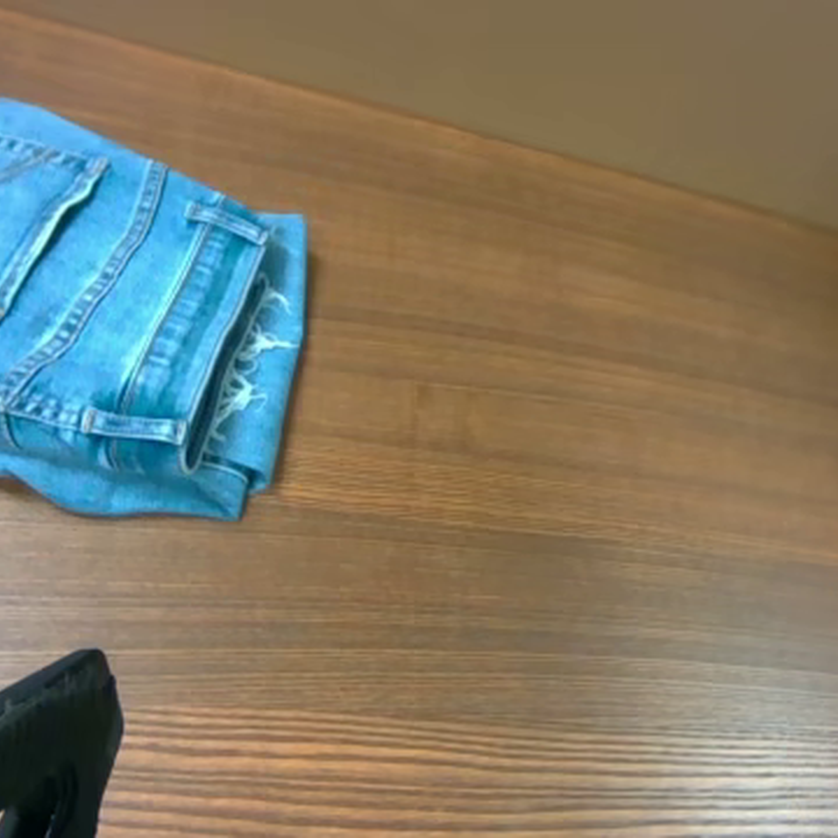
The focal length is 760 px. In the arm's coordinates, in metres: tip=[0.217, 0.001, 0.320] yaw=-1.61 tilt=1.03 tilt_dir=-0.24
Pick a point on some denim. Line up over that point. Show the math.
Denim: at (40, 329)
Where the gripper would land: (267, 820)
Gap right in the image ≈ -0.157 m
Gap up in the image ≈ 0.224 m
Image right, in the arm's axes = (cos(yaw), sin(yaw)) = (cos(-1.61), sin(-1.61)) = (-0.039, -0.999)
Image up, in the arm's axes = (-sin(yaw), cos(yaw)) = (0.999, -0.039)
Move = gap right · image right + gap up · image up = -0.157 · (-0.039, -0.999) + 0.224 · (0.999, -0.039) = (0.230, 0.148) m
New position = tip + move = (0.217, 0.001) + (0.230, 0.148) = (0.447, 0.149) m
Length of the move = √(0.230² + 0.148²) = 0.274 m
Lined up before the move (within 0.02 m)? 0.274 ≥ 0.02, so no
